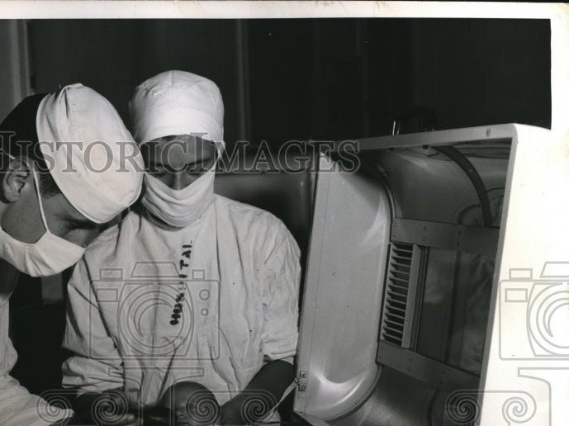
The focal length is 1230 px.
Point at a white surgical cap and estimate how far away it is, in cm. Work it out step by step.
Pixel: (88, 151)
Edge pixels: (59, 90), (118, 212)
Apparent size = √((118 - 59)² + (212 - 90)²) = 136 px
Real size ≈ 17.7 cm
Distance = focal length × real size / apparent size = 1230 × 17.7 / 136 = 160.1 cm
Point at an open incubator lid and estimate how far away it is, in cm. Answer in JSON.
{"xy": [443, 316], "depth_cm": 159.6}
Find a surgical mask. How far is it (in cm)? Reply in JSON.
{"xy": [38, 251], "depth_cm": 161.3}
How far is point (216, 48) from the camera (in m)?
1.68
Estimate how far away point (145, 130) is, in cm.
169.0
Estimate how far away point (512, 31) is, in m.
1.63
